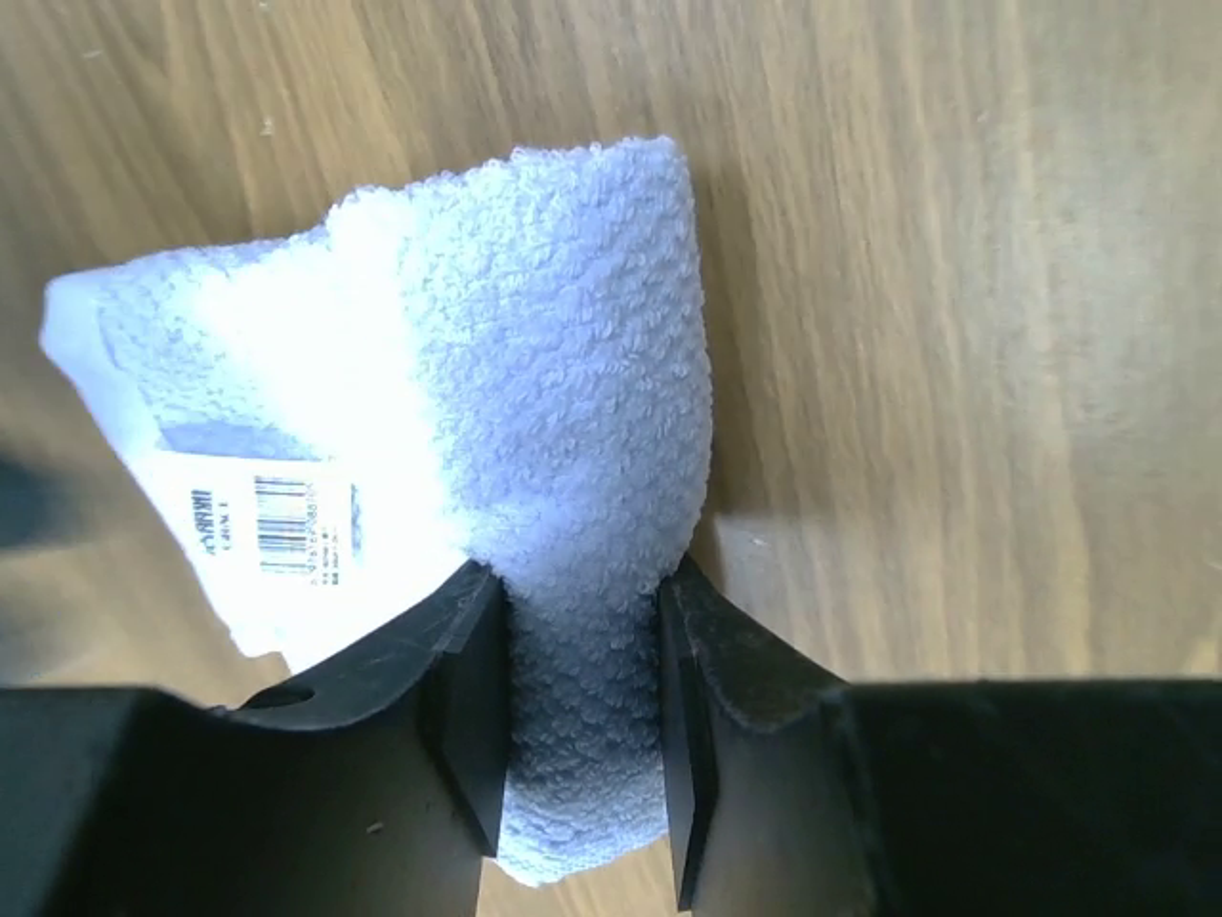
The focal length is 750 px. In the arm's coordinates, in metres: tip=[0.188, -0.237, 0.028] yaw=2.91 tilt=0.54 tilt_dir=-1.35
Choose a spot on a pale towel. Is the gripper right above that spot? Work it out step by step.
Pale towel: pixel (554, 344)
Going straight down, the gripper lands at: (587, 550)
Offset right in the image: about 0.001 m
Offset up in the image: about 0.047 m
Image right, in the arm's axes = (cos(yaw), sin(yaw)) = (cos(2.91), sin(2.91)) = (-0.973, 0.230)
Image up, in the arm's axes = (-sin(yaw), cos(yaw)) = (-0.230, -0.973)
Move = offset right * image right + offset up * image up = 0.001 * (-0.973, 0.230) + 0.047 * (-0.230, -0.973) = (-0.012, -0.046) m
Goal = tip + move = (0.188, -0.237) + (-0.012, -0.046) = (0.176, -0.283) m
Distance to move = sqrt((-0.012)^2 + (-0.046)^2) = 0.048 m
Lined up (within 0.02 m)? 0.048 >= 0.02, so no
